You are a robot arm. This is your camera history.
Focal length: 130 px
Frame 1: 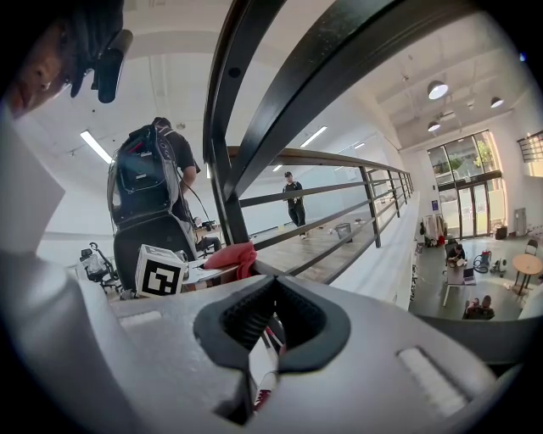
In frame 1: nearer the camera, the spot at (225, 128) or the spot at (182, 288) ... spot at (182, 288)
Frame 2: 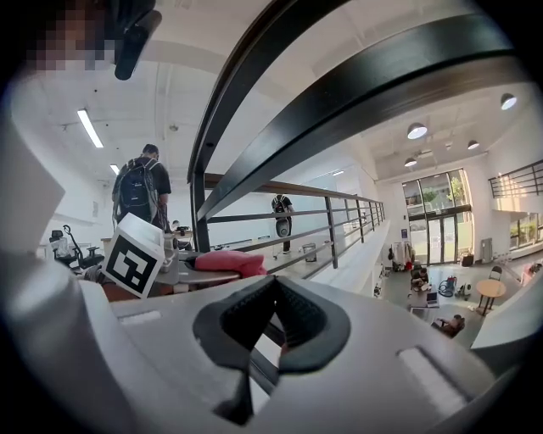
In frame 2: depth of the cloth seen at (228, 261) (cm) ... 19.3
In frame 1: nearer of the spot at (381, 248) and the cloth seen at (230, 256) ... cloth seen at (230, 256)
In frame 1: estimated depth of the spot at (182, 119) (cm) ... 179.9
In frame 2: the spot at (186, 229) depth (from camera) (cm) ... 124.2
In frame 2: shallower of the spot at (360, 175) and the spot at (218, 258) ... spot at (218, 258)
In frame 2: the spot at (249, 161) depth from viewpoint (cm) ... 11.5
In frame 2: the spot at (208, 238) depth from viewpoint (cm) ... 41.9
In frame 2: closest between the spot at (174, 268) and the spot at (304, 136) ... spot at (304, 136)
